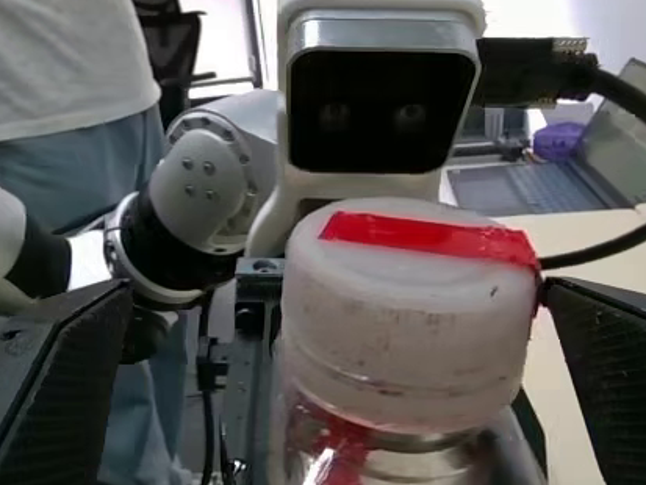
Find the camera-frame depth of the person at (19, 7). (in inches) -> ~32.4 inches
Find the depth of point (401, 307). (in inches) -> ~3.3 inches
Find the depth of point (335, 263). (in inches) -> ~3.5 inches
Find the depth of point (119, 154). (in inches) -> ~36.6 inches
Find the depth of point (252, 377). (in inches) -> ~4.9 inches
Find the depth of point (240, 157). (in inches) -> ~9.5 inches
